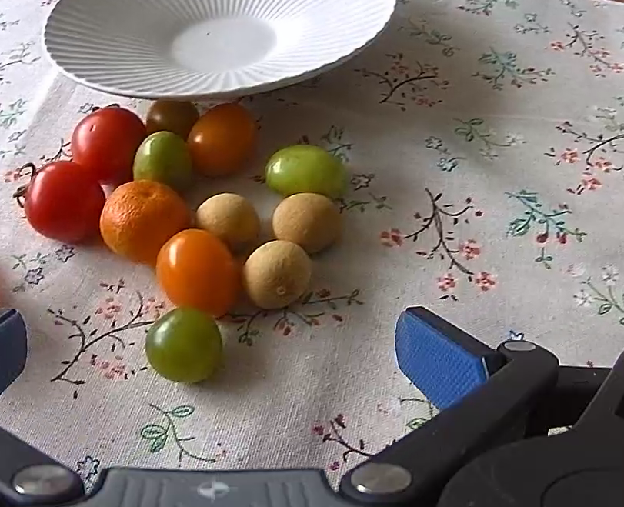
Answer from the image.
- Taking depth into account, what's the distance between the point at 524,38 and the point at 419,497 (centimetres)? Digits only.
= 35.0
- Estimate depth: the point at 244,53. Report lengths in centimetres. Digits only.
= 31.8
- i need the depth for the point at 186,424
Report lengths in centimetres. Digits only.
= 19.1
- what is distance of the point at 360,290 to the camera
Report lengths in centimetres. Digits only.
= 22.5
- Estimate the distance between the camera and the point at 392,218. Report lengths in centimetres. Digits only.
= 24.7
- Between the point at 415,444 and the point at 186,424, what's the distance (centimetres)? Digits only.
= 13.9
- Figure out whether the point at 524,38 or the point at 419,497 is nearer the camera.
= point at 419,497
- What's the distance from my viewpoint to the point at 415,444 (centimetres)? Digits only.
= 6.9
